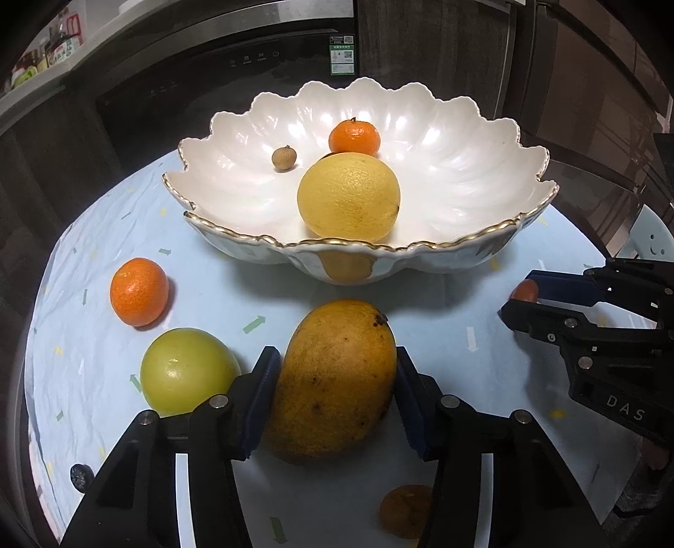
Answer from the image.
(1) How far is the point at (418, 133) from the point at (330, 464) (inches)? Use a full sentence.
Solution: Measured in 3D, the distance from the point at (418, 133) to the point at (330, 464) is 11.6 inches.
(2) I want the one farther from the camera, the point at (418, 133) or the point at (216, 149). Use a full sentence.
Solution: Of the pair the point at (418, 133) and the point at (216, 149), the one farther out is the point at (418, 133).
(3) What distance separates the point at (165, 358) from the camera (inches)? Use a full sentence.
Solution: In this image, the depth of the point at (165, 358) is roughly 3.3 inches.
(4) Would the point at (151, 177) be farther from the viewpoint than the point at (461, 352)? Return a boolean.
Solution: True
